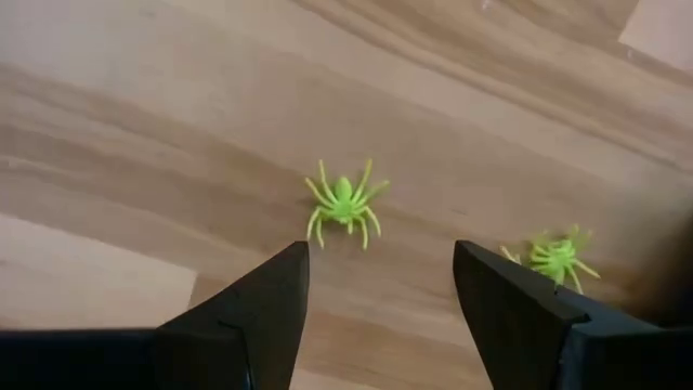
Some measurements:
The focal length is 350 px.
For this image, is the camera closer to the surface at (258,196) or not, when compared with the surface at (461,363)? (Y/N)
Y
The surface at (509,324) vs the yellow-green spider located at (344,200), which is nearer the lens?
surface at (509,324)
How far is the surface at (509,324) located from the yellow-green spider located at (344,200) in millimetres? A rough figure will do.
70
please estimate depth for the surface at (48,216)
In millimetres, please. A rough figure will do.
129
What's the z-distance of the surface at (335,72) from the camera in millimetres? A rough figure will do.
119
